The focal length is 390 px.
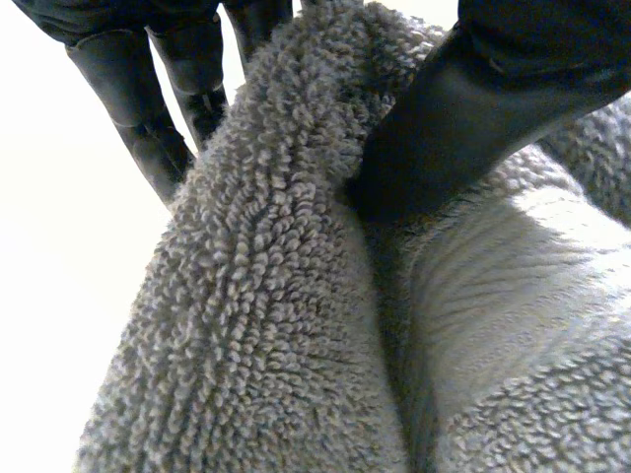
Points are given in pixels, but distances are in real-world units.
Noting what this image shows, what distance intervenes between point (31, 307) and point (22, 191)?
17.7 cm

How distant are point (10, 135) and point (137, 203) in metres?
0.194

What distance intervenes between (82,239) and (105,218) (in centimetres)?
4.8

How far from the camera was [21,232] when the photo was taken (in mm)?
574

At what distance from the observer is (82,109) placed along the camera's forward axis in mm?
602

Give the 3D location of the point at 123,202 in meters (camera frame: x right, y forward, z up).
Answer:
(-0.320, 0.640, 0.062)

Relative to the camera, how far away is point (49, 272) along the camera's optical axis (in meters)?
0.595

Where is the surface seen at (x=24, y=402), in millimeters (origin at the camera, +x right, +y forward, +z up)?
(-449, 589, -250)

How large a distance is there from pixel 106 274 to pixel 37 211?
0.450ft

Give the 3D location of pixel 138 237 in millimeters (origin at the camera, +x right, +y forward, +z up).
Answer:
(-302, 654, 3)

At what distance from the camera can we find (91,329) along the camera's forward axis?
62.8cm

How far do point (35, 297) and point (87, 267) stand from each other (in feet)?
0.269

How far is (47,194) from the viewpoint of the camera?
58.7 cm

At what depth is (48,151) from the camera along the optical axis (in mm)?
583

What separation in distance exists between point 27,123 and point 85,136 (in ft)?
0.245

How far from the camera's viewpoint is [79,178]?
0.606m

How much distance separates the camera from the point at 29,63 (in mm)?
565

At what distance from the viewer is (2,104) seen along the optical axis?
21.79 inches
